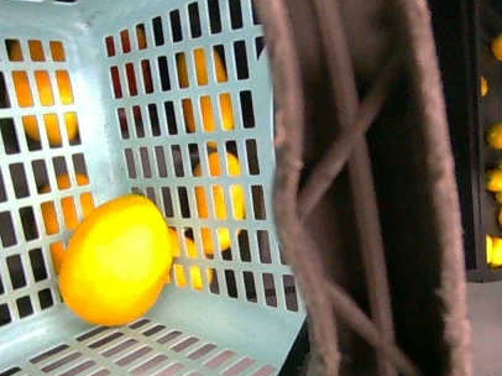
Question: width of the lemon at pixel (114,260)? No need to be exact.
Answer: 6 centimeters

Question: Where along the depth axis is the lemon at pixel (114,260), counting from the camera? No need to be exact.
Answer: 29 centimeters

